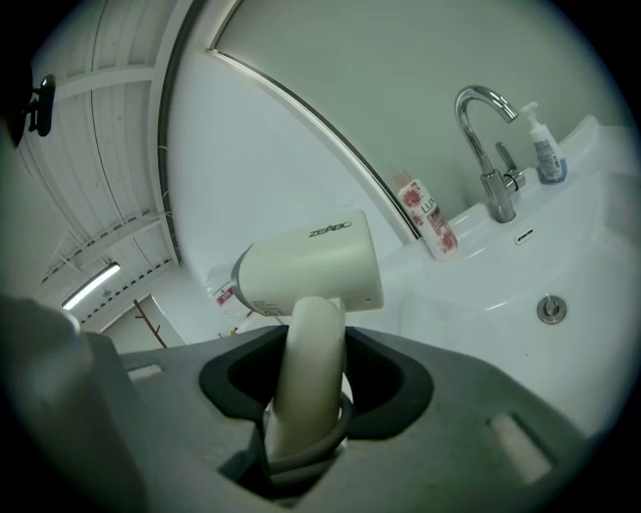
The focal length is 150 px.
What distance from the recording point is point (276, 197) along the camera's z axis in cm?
54.5

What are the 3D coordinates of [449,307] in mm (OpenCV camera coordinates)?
(219, 87, 200)

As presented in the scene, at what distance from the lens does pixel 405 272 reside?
36.7 cm

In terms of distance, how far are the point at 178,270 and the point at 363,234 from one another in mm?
4601

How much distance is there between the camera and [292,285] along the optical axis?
0.09m

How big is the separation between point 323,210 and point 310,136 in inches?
8.86

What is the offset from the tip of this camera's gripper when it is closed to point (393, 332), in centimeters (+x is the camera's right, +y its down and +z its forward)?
(15.4, 9.9, 15.6)

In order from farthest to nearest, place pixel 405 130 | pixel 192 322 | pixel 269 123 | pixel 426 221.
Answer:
pixel 192 322
pixel 269 123
pixel 405 130
pixel 426 221

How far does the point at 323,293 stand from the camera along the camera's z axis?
0.09 metres

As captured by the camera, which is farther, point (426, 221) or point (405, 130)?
point (405, 130)

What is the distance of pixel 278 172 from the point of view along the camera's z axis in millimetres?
483

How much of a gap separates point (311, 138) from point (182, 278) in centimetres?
434.7

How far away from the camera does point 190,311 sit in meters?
2.86

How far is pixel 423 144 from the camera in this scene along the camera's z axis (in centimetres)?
34.2

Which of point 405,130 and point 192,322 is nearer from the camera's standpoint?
point 405,130

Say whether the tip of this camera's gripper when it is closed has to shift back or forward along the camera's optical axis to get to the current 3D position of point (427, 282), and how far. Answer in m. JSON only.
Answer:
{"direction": "forward", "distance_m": 0.176}

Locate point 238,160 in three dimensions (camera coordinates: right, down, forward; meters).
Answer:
(-0.350, -0.415, 0.552)

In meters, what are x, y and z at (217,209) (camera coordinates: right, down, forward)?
(-0.650, -0.294, 0.843)

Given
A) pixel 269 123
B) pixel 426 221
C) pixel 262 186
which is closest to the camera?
pixel 426 221

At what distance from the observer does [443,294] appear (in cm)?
22.7

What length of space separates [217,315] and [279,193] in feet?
12.78

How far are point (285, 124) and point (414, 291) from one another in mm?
581

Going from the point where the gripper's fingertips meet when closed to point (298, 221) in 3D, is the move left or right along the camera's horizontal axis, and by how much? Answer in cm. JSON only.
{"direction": "left", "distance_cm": 6.7}

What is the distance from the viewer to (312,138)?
363 mm

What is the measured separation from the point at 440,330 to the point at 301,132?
565 mm

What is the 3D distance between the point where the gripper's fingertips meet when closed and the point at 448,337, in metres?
0.22
